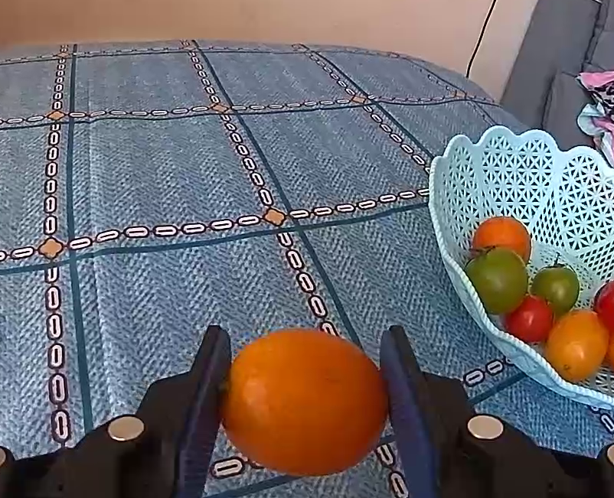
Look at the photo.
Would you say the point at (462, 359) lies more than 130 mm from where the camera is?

Yes.

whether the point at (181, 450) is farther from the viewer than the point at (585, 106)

No.

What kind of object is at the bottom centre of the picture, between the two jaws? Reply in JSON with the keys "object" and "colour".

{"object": "round fruit", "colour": "orange"}

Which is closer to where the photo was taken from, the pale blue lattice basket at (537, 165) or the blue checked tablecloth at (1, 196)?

blue checked tablecloth

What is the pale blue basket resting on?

The pale blue basket is resting on a blue patterned cloth.

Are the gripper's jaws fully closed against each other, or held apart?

Held apart, around an object

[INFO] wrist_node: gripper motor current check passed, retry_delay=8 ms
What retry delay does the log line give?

The log line gives a retry delay of 8 ms.

